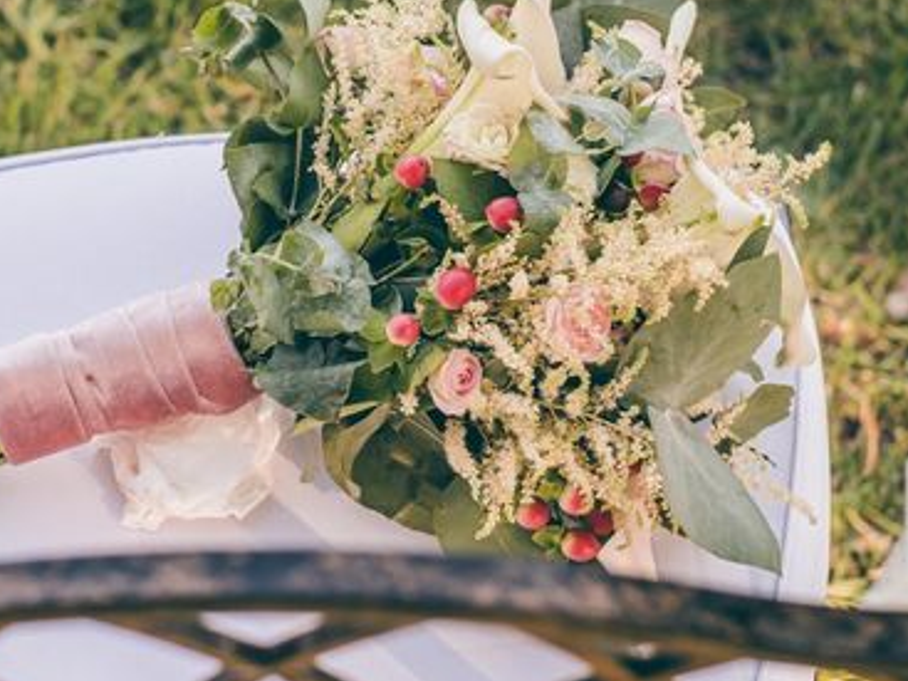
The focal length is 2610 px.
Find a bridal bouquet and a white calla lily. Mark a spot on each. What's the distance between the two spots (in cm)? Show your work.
Bridal bouquet: pixel (426, 271), depth ≈ 101.3 cm
White calla lily: pixel (728, 238), depth ≈ 97.3 cm
Gap across the image ≈ 11.1 cm
Depth gap = 101.3 - 97.3 = 4.0 cm
Straight-line distance = sqrt(gap across the image^2 + depth gap^2) = sqrt(11.1^2 + 4.0^2) = 11.8 cm
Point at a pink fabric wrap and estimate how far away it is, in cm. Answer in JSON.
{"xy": [112, 375], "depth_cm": 105.7}
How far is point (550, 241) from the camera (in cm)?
96.2
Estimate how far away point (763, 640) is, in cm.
73.4
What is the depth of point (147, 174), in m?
1.17
